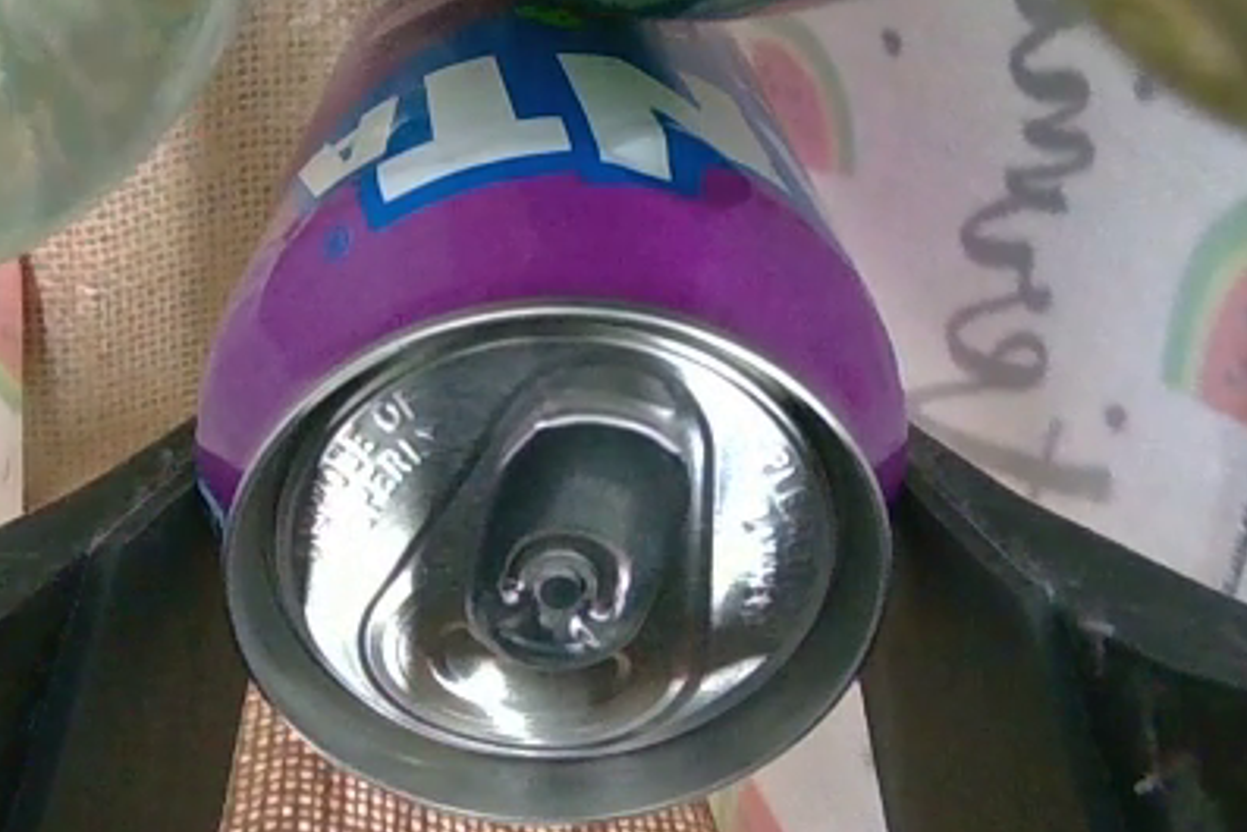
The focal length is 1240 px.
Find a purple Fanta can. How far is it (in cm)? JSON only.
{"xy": [548, 419], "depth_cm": 9.2}
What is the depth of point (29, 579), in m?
0.09
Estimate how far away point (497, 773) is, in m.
0.11
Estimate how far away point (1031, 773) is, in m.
0.09
